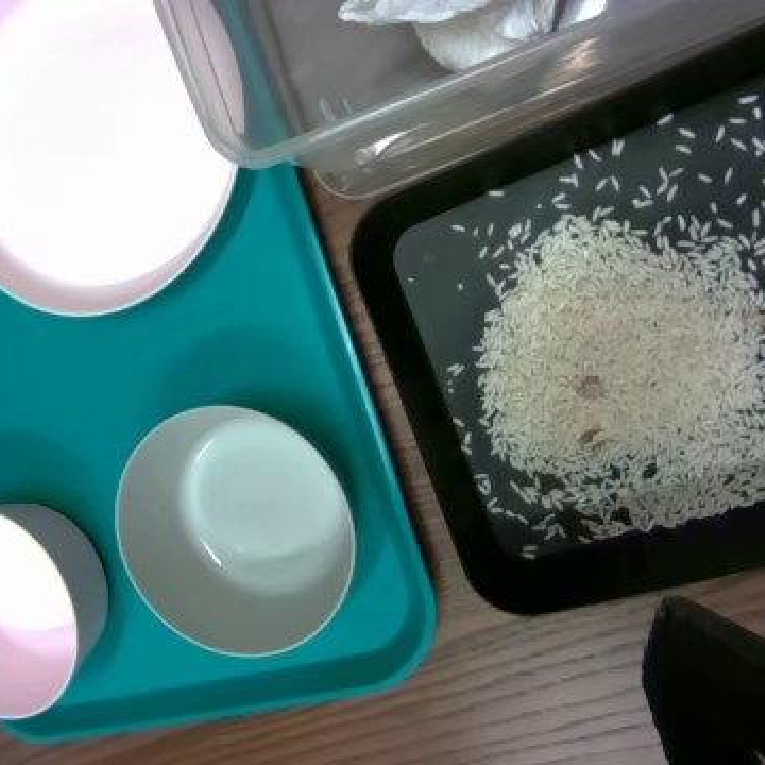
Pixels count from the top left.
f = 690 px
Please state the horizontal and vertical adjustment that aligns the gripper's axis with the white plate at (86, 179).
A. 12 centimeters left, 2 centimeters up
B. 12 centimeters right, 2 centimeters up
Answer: A
